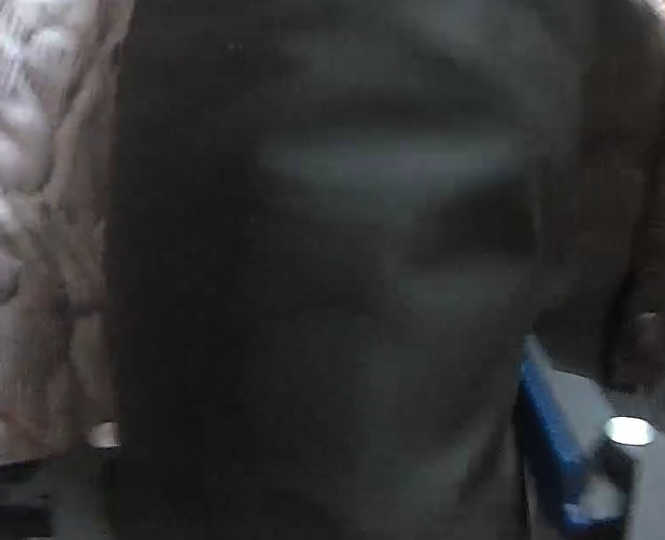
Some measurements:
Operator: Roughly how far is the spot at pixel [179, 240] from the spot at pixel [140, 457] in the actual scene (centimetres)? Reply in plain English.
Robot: distance from the spot at pixel [179, 240] to the spot at pixel [140, 457] is roughly 3.6 cm
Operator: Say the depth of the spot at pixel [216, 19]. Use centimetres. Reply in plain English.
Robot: The spot at pixel [216, 19] lies at roughly 7.6 cm from the camera.
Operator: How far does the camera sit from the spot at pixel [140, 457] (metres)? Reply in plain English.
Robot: Along the camera's viewing axis, the spot at pixel [140, 457] is 0.078 m out.
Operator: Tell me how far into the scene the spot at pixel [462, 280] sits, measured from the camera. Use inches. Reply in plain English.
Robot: The spot at pixel [462, 280] sits 3.0 in from the camera.
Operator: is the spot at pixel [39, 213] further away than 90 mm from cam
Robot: Yes.
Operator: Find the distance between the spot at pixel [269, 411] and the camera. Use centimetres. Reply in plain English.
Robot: In this image, the depth of the spot at pixel [269, 411] is roughly 6.9 cm.
